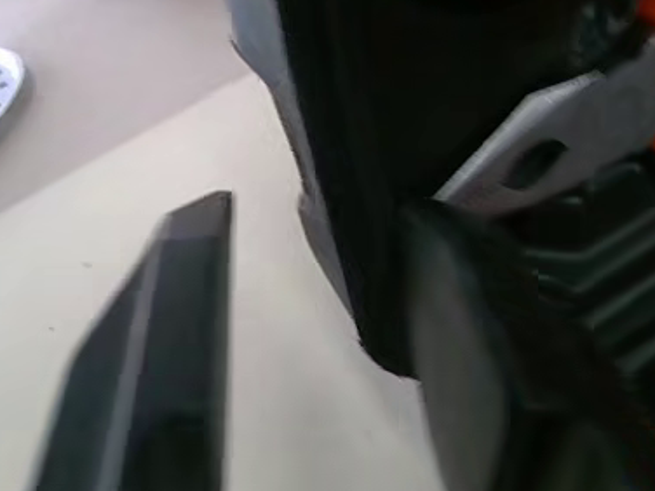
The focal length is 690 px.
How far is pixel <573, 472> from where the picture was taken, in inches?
That's 2.5 inches.
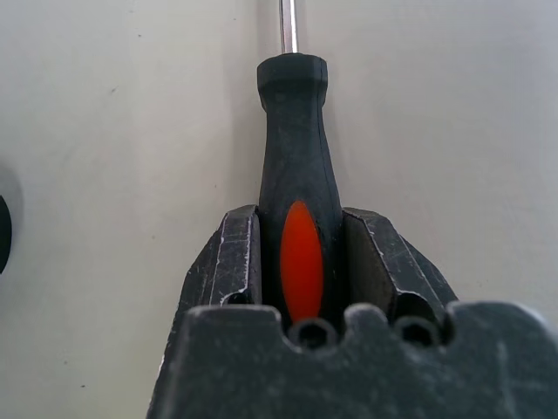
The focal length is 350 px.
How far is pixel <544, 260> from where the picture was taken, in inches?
That's 3.8 inches.
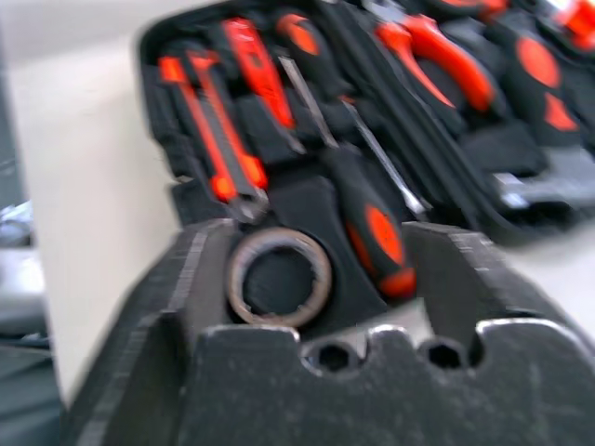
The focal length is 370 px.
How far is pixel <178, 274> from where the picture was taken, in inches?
That's 3.0 inches.
